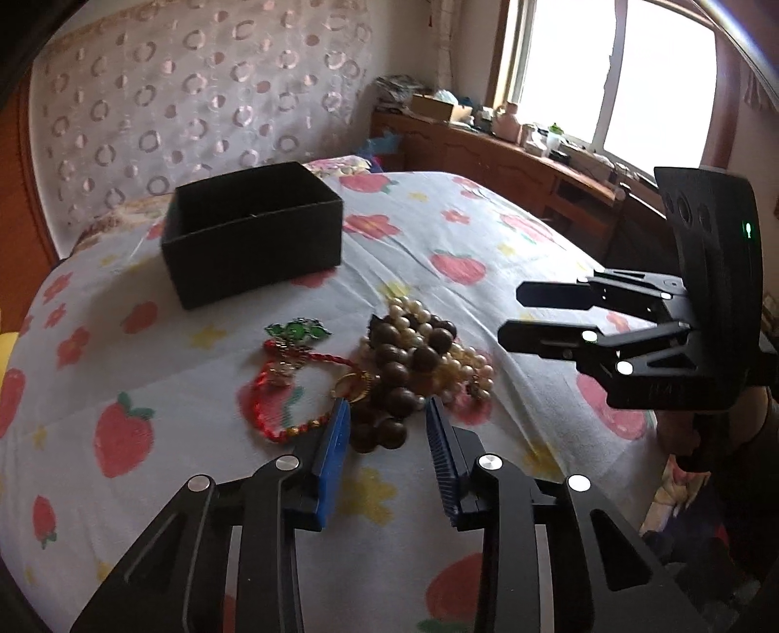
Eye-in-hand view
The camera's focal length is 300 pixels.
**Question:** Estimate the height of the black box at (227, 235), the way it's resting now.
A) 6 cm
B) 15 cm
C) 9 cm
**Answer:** A

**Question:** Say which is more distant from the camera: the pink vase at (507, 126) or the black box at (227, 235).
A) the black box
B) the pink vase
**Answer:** B

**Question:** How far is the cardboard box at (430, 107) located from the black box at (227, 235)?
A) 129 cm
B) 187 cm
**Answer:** B

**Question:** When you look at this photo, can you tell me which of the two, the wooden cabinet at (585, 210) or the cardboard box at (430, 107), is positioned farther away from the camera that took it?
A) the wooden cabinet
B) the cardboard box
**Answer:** B

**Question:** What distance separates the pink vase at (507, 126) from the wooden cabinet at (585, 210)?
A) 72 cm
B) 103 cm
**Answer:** A

